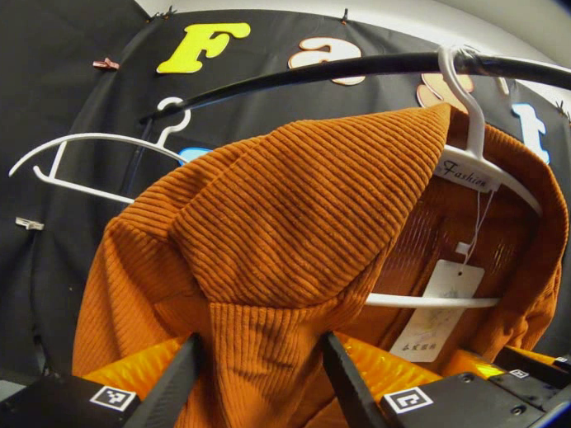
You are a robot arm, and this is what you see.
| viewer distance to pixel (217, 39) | 718 mm |
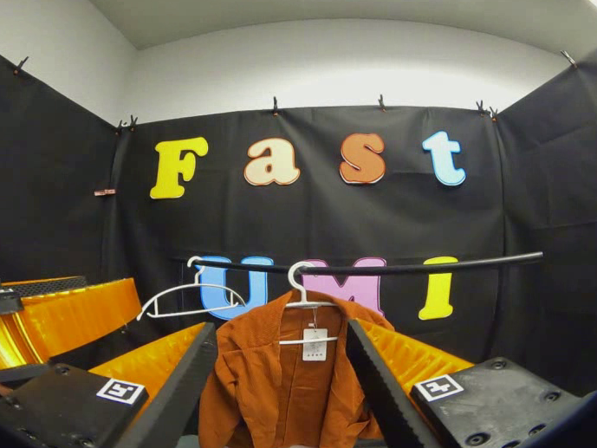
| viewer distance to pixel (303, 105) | 1207 mm |
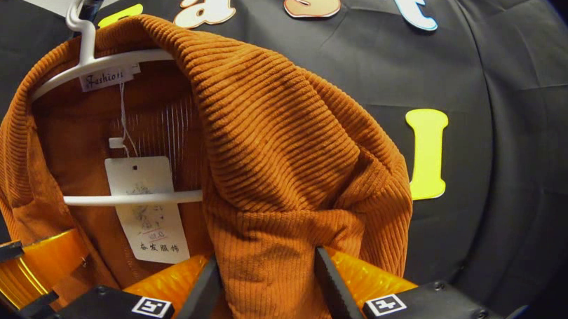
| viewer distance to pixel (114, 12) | 575 mm |
